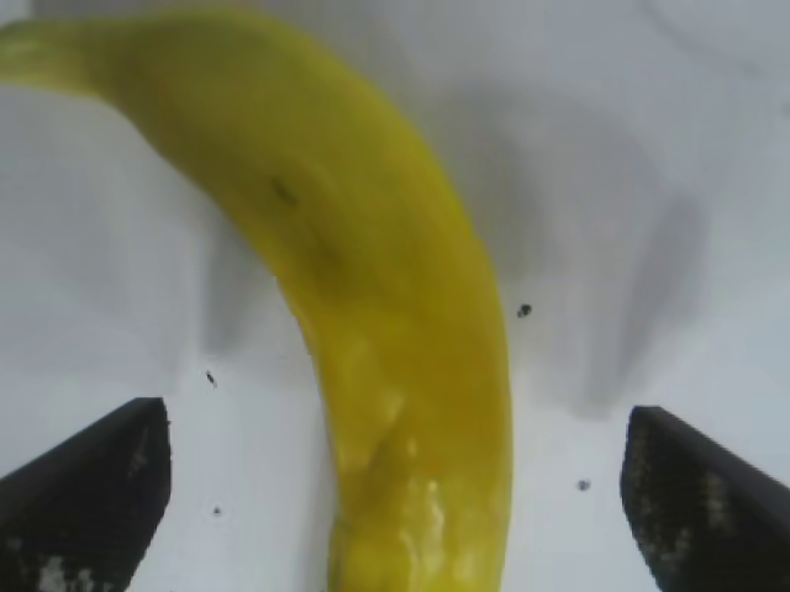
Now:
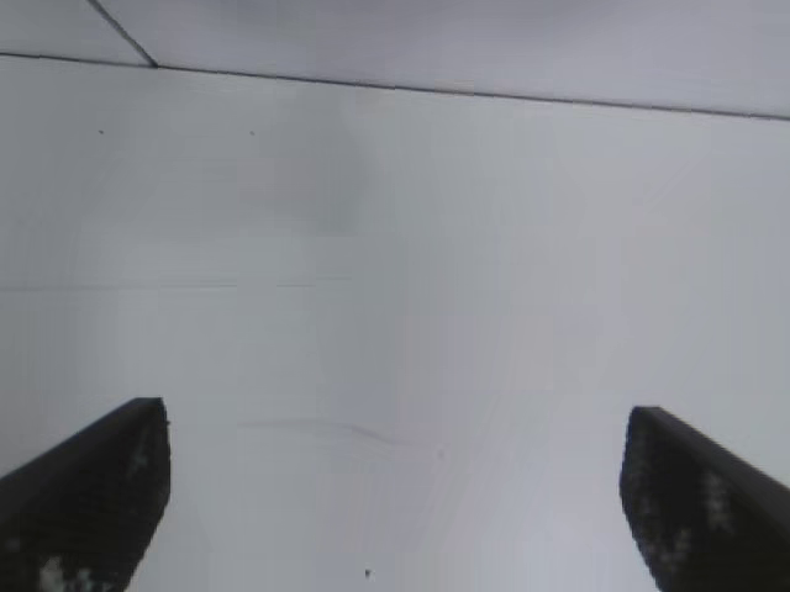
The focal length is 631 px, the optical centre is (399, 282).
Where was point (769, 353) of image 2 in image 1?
out of view
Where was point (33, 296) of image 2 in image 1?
out of view
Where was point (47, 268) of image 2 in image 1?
out of view
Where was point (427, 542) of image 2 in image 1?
[640, 238]
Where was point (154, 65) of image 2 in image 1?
out of view
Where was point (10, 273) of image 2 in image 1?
out of view
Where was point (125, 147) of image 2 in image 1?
out of view
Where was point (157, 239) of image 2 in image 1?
out of view
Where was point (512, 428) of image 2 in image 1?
out of view
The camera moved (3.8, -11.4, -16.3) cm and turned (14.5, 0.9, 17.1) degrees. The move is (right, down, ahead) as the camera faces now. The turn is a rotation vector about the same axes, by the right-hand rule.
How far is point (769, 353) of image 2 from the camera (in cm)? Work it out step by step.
In image 1: out of view, so can't triangulate
Estimated depth ≈ 31.9 cm
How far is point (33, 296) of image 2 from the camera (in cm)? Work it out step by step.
In image 1: out of view, so can't triangulate
Estimated depth ≈ 30.7 cm
